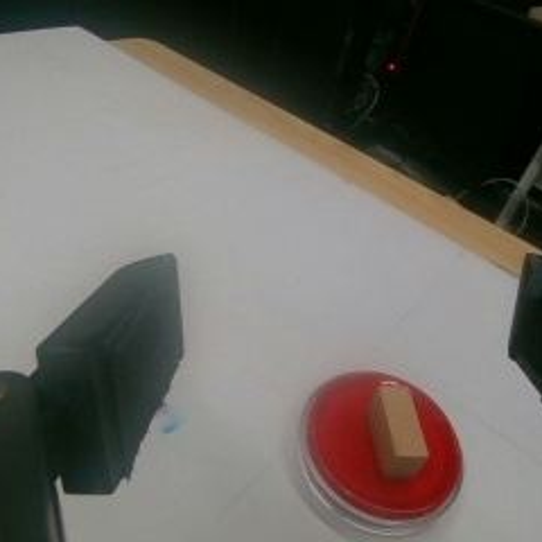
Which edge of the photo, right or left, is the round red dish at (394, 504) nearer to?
Right
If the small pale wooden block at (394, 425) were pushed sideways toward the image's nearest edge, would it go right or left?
Right
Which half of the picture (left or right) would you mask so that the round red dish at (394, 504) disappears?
Right
